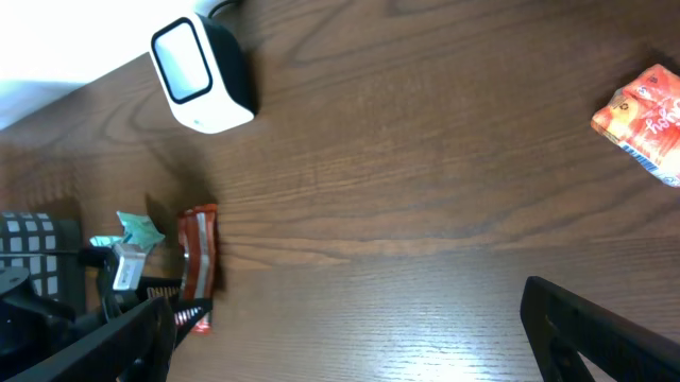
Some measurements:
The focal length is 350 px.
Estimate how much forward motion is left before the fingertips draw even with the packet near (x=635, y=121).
17.0 cm.
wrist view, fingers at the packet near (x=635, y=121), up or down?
Up.
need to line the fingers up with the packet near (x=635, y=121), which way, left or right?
Right.
